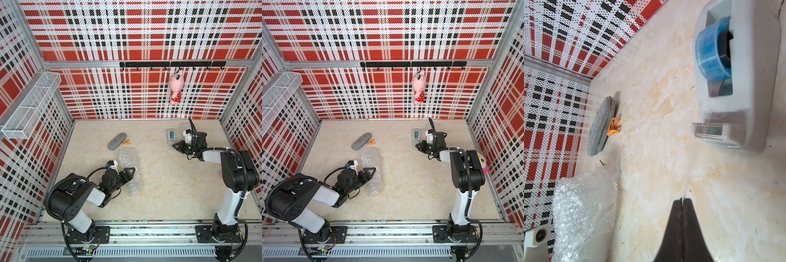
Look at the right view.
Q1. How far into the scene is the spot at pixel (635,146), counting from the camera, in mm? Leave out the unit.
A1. 291

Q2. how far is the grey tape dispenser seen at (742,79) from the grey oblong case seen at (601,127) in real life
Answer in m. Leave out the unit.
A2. 0.357

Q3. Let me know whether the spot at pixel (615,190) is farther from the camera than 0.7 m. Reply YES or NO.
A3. NO

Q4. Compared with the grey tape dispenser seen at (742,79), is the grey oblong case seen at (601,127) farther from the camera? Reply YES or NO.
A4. YES

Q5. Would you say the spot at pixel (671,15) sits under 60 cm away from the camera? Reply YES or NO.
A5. YES

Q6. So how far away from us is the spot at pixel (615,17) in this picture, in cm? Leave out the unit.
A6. 42.4

